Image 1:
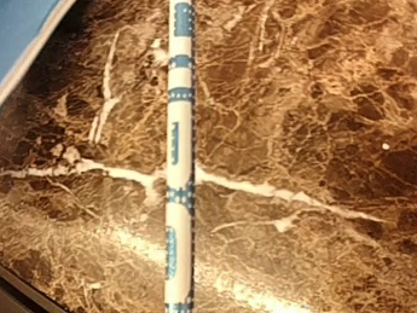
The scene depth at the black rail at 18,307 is 263mm.
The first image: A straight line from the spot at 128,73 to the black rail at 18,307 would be 184mm long.
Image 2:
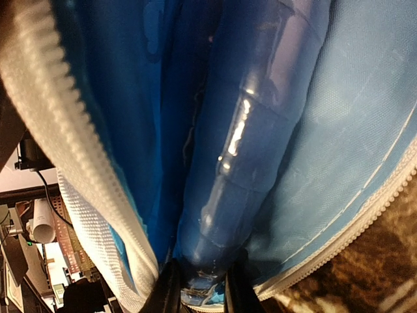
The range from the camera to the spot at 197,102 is 67mm.
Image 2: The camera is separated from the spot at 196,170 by 66mm.
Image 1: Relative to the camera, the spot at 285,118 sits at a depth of 198mm.
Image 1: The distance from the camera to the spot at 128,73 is 239mm.
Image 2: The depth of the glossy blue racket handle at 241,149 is 57mm.
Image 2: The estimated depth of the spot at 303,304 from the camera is 67mm.
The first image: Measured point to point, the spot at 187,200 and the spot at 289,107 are 116mm apart.
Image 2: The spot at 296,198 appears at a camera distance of 67mm.
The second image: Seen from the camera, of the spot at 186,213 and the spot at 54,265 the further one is the spot at 54,265.
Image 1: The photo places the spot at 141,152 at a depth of 231mm.
